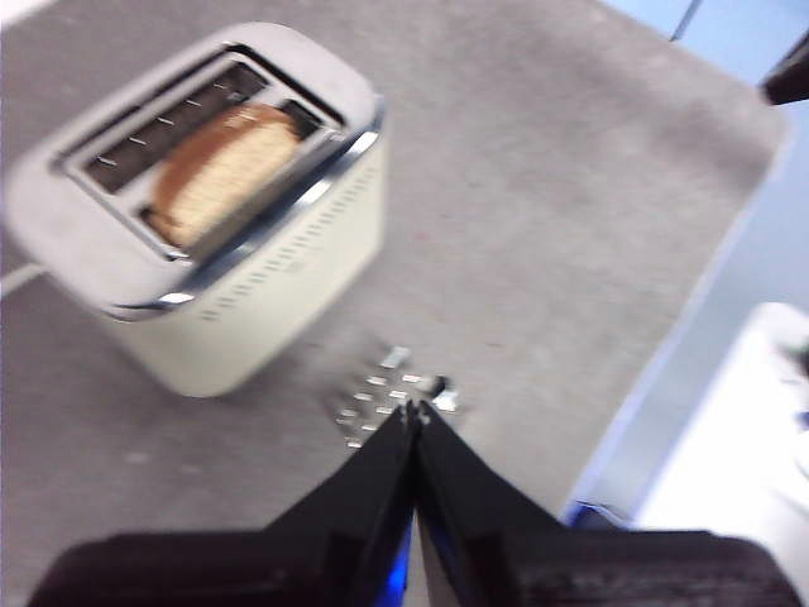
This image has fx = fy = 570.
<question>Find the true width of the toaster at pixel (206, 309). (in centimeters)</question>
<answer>25.4 centimeters</answer>
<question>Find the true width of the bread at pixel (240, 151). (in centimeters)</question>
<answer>5.0 centimeters</answer>
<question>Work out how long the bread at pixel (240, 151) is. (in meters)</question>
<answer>0.104 meters</answer>
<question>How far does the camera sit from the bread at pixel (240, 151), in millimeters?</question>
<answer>341 millimeters</answer>
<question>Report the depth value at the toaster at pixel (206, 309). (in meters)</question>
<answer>0.368 meters</answer>
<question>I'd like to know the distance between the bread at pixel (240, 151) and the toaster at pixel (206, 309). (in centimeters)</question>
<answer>10.2 centimeters</answer>
